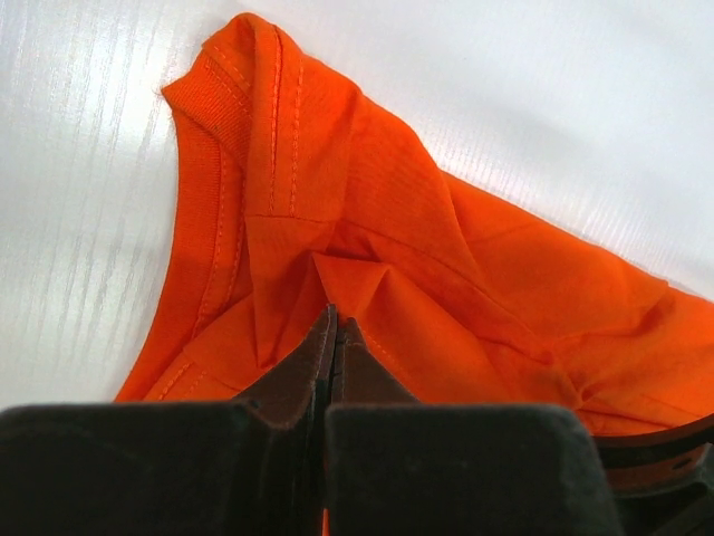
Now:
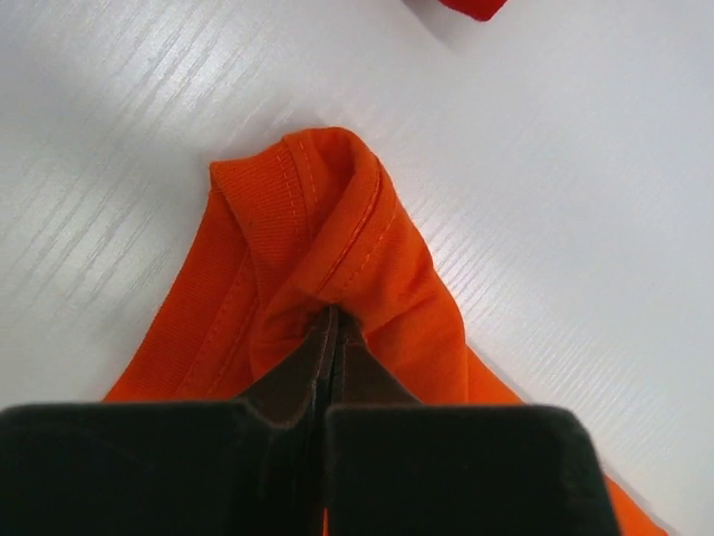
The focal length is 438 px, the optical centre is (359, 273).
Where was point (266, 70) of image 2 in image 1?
out of view
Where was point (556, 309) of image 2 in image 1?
[481, 113]
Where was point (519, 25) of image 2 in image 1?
out of view
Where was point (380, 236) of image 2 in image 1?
[296, 88]
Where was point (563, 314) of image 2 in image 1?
[490, 115]
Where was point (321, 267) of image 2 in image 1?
[258, 127]
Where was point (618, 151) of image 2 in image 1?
out of view
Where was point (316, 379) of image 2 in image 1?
on the gripper
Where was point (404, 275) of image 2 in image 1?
[329, 116]
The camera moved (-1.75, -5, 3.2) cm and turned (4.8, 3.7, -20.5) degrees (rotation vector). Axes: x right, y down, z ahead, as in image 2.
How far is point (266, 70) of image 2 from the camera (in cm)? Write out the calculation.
Match in image 1: out of view, so can't triangulate
Estimated depth ≈ 12.6 cm
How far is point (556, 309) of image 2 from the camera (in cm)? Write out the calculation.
Match in image 1: (481, 113)
Lens distortion: small
With the camera's turn undone = (481, 113) rotated by (-4.8, -3.7, 20.5) degrees = (489, 201)
Shift in y = 201 − 309 = -108 px
Pixels from centre = 201 − 273 = -72 px
Depth = (focal length × move down − pixels from centre × move ahead) ÷ shift = (438 × (-5) − (-72) × 3.2) ÷ (-108) = (-2190 − (-230.4)) ÷ (-108) = -1959.6 ÷ (-108) = 18.1 cm
